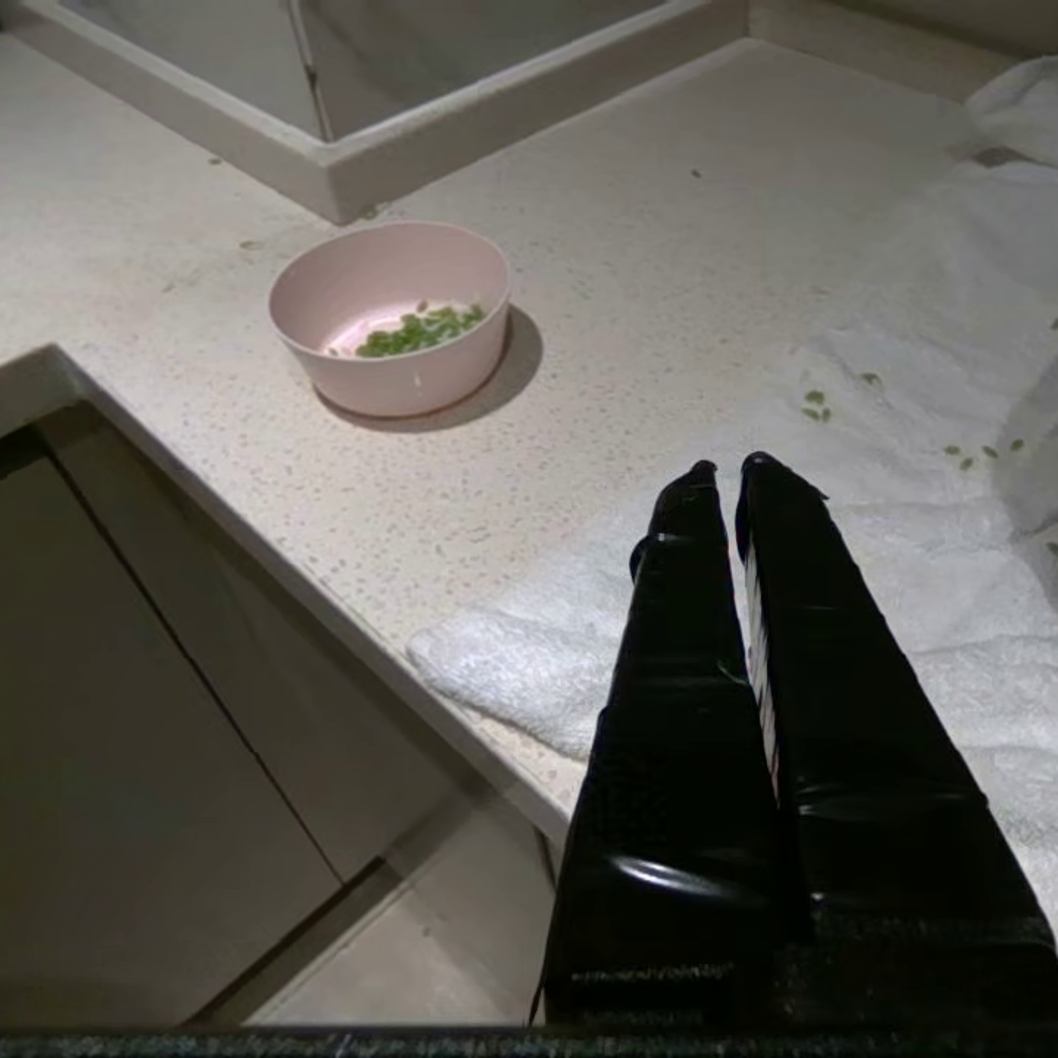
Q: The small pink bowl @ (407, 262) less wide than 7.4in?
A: Yes
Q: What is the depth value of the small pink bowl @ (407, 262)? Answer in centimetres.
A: Roughly 51.5cm
